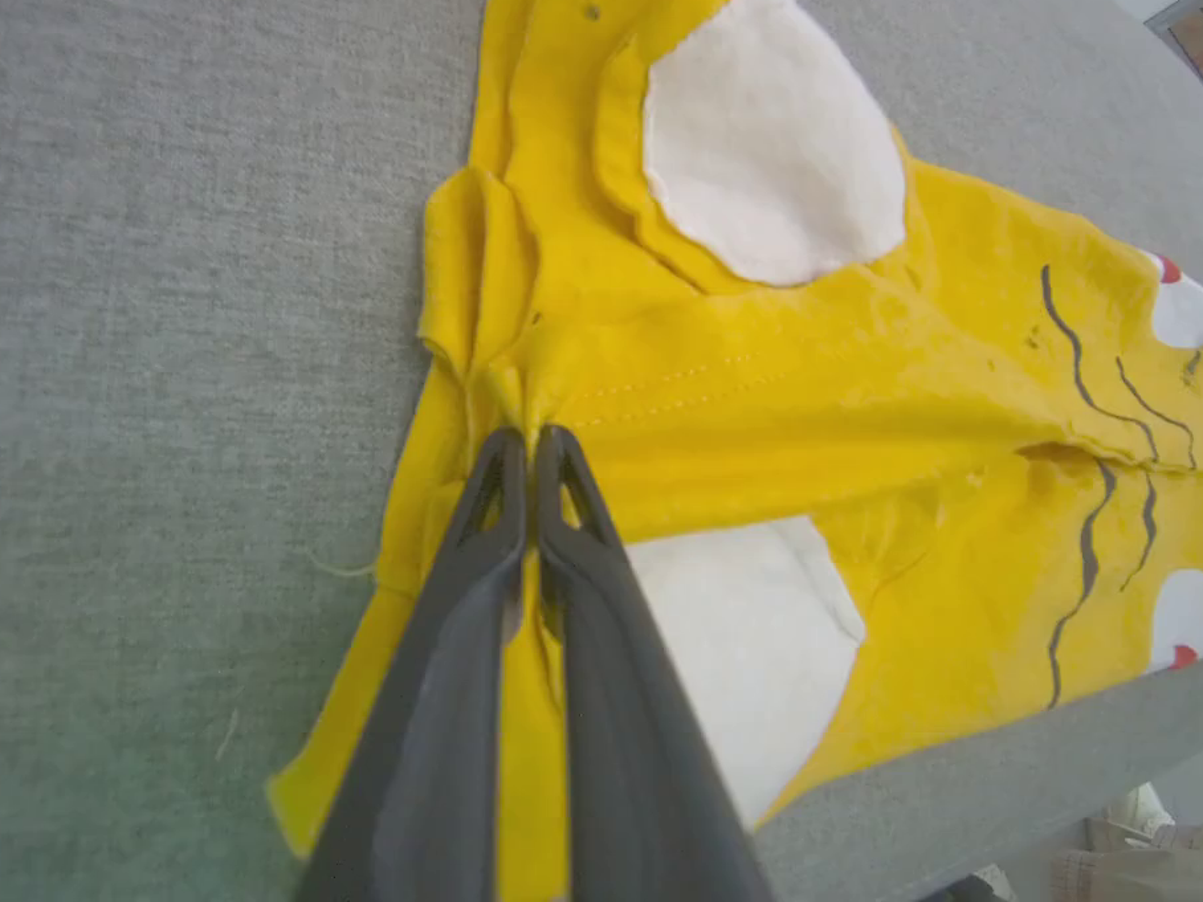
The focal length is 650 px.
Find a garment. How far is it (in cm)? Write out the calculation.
Location: (949, 433)
Edge pixels: (800, 8), (800, 791)
Apparent span = 791 − 8 = 783 px
Physical span ≈ 15.8 cm
Depth = focal length × physical span / apparent span = 650 × 15.8 / 783 = 13.1 cm
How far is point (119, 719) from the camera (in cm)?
9.2
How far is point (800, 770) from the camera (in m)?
0.131
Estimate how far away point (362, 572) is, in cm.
10.8
